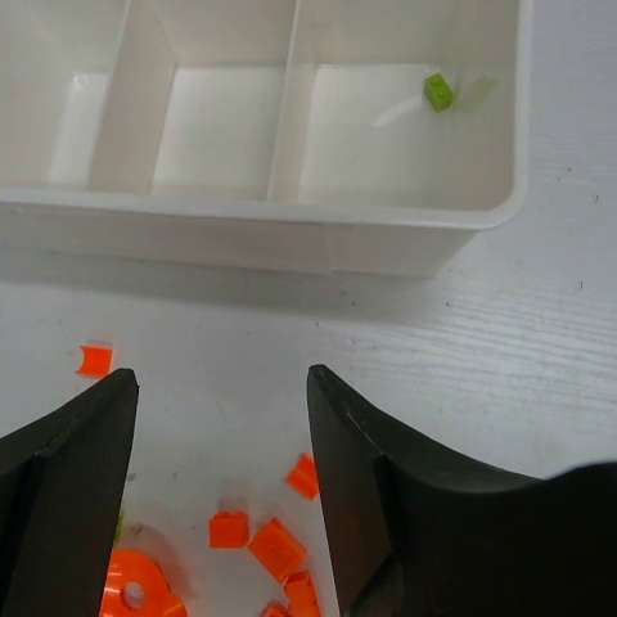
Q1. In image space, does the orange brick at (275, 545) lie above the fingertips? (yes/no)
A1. No.

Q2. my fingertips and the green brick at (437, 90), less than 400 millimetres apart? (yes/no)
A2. yes

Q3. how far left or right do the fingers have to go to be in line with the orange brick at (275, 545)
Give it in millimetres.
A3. Around 22 millimetres to the right.

